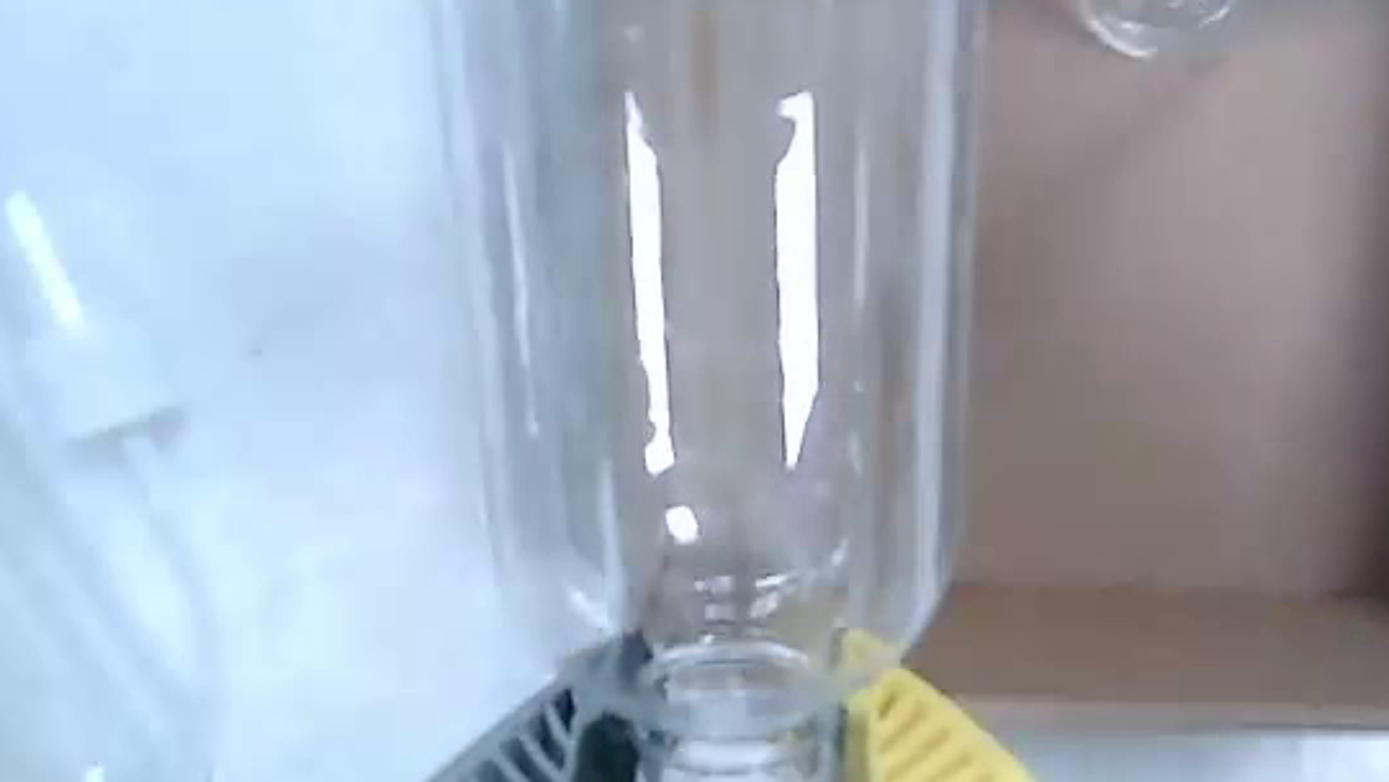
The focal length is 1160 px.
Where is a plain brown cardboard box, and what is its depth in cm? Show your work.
Pixel: (1277, 459)
Edge pixels: (1247, 722), (1308, 14)
Size in pixels = √((1308 − 1247)² + (722 − 14)²) = 711 px
True size ≈ 12.9 cm
Depth = focal length × true size / size in pixels = 1160 × 12.9 / 711 = 21.0 cm
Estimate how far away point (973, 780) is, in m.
0.110
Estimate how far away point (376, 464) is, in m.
0.231
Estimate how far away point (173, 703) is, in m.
0.240
